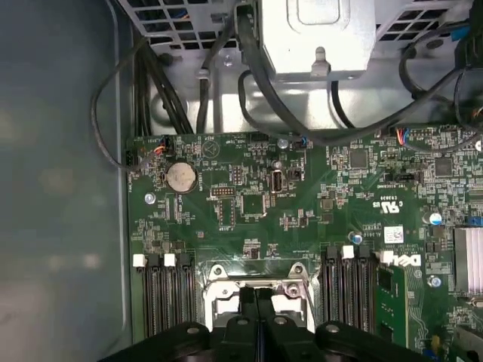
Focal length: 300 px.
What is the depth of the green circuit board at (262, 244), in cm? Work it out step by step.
Actual size ≈ 22.5 cm
Opposite edges: (129, 244), (453, 246)
Size in the image = sqrt((453 - 129)^2 + (246 - 244)^2) = 324 px
Depth = focal length * actual size / size in the image = 300 * 22.5 / 324 = 20.8 cm
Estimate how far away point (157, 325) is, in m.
0.208
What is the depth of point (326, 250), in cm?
19.2
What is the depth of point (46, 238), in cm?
13.0
